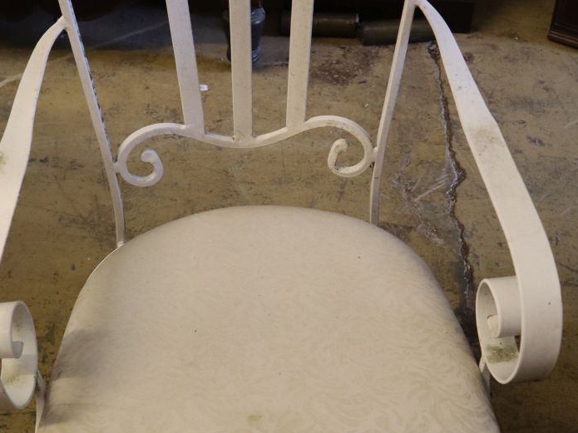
Straight-line distance, the cream upholstered seat cushion seen at (263, 361) to pixel (87, 400): 19.3 cm.
Seen from the camera, the cream upholstered seat cushion seen at (263, 361) lies at a depth of 109.7 cm.
Pixel (325, 321) has a depth from the camera of 113.3 cm.
In this image, the depth of pixel (415, 320) is roughly 113.0 cm.
The estimated depth of pixel (323, 310) from the camera is 114.5 cm.
From the viewpoint of this photo, pixel (87, 400) is 106.4 cm away.
